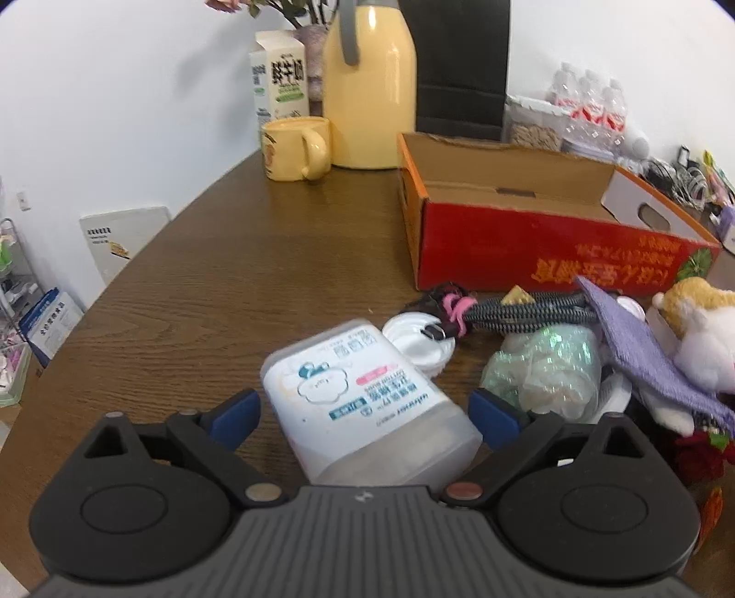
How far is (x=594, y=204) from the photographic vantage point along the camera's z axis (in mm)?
411

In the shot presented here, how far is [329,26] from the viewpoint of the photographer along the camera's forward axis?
426 millimetres

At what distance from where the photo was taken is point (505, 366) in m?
0.15

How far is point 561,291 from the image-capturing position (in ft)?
0.80

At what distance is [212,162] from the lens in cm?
73.4

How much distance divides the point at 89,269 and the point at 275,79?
3.499ft

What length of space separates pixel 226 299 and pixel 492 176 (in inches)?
13.97

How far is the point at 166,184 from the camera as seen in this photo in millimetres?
775

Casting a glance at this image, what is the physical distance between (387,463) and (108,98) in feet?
3.49

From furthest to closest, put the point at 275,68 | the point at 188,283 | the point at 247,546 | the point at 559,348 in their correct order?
the point at 275,68 → the point at 188,283 → the point at 559,348 → the point at 247,546

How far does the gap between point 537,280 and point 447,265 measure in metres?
0.07

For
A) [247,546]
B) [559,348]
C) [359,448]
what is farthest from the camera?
[559,348]

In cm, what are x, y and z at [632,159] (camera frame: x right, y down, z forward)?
(61.9, -34.2, 55.8)

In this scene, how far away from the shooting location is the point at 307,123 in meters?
0.45

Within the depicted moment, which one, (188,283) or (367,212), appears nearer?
(188,283)

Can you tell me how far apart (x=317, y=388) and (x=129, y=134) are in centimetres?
96.5

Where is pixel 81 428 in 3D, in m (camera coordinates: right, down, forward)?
(-0.181, 0.077, 0.152)

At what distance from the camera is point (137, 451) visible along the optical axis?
0.07 m

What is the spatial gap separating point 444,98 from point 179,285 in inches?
20.63

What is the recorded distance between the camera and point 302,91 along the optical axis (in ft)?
1.62

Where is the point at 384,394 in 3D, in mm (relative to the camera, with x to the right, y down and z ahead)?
(7, 32, 123)

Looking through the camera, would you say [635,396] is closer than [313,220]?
Yes
